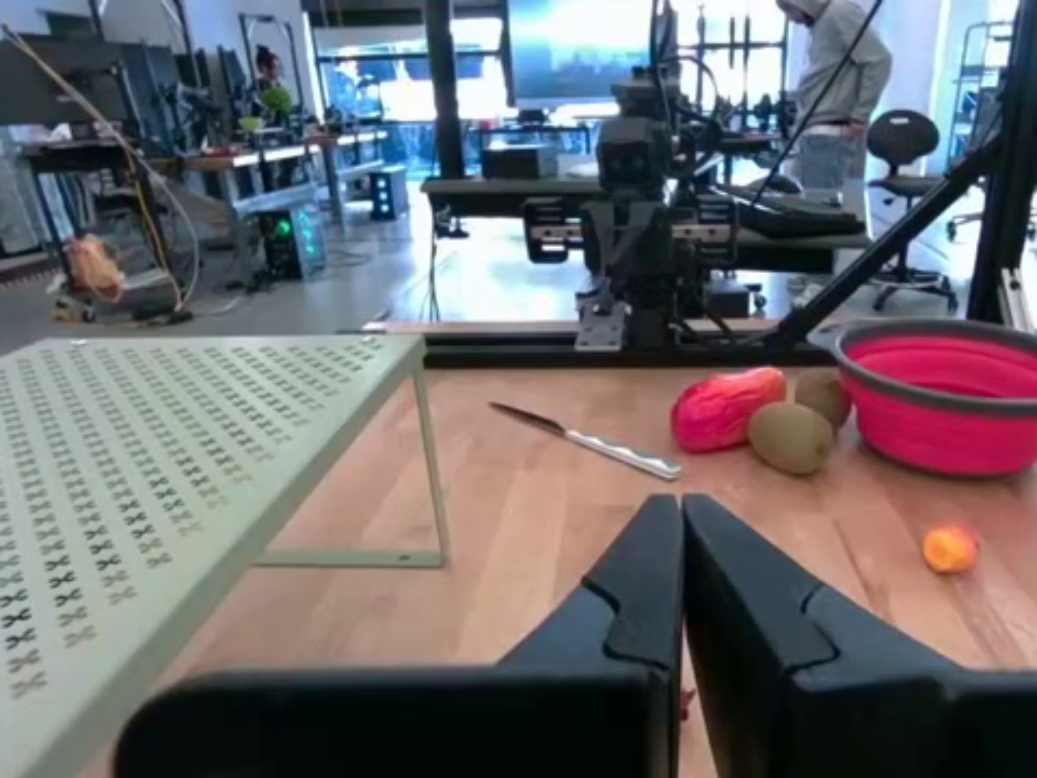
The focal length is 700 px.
Which edge of the image, right or left, should be trimmed inward to remove the orange toy fruit at pixel column 947, row 543 while keeping the brownish-green oval fruit at pixel column 789, row 431?
Answer:
right
Pushed sideways the short way to the frame's border, which border does the brownish-green oval fruit at pixel column 789, row 431 hit, right or left?
Answer:
right
If the frame stays fixed, which way must the picture move to put the orange toy fruit at pixel column 947, row 543 in the centre, left or right?
Answer:
left
